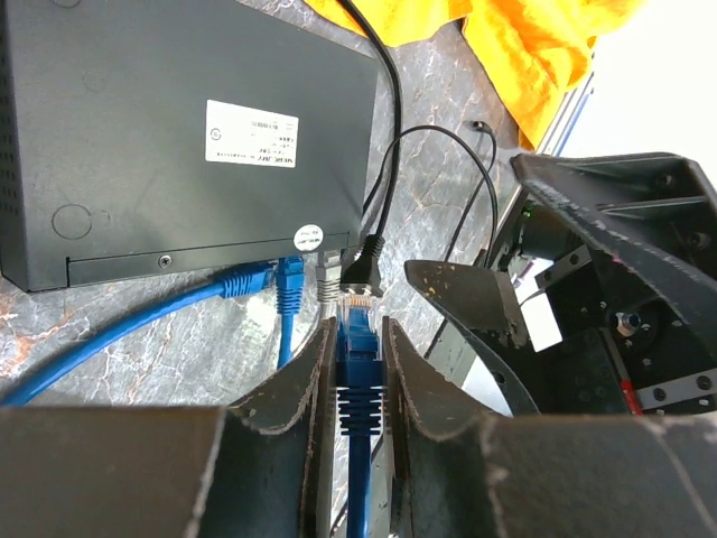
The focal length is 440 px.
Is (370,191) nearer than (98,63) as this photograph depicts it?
No

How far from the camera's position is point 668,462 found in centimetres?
3.1

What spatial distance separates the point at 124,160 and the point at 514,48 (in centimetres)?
34.5

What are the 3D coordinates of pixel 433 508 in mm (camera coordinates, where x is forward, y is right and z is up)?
(52, 8, -29)

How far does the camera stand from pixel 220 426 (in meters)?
0.03

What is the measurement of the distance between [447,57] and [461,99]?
0.133 feet

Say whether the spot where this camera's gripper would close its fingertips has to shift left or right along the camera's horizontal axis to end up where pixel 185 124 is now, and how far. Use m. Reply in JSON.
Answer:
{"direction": "left", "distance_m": 0.061}

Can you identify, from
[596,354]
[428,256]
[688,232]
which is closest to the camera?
[688,232]

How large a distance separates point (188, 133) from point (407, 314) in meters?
0.26

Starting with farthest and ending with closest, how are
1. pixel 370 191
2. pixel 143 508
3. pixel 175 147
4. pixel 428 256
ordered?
pixel 428 256, pixel 370 191, pixel 175 147, pixel 143 508

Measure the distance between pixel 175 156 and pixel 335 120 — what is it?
0.279 ft

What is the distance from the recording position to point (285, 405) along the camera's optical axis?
0.08 metres

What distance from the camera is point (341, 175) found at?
22.4cm

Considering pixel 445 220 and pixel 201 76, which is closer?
pixel 201 76

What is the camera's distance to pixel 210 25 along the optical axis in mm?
150

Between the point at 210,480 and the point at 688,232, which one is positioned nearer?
the point at 210,480

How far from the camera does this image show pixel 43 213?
0.12 m

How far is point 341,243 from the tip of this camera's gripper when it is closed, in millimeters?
96

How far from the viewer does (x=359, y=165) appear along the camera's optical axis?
9.17 inches

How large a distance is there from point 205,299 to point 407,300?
19.7cm

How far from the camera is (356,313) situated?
0.462ft

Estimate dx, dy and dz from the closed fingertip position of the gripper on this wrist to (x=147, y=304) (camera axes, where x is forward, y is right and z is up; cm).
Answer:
(3.6, -9.1, 0.4)

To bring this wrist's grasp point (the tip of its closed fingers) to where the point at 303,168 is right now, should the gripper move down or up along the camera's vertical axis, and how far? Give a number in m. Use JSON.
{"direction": "up", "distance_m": 0.066}

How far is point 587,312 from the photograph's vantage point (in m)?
0.24

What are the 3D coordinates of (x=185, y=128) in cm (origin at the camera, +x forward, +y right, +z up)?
(15.2, -6.3, 5.0)

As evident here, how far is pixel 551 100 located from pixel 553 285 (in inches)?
10.25

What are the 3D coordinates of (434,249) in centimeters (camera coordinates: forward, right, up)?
(38.4, 6.1, 1.9)
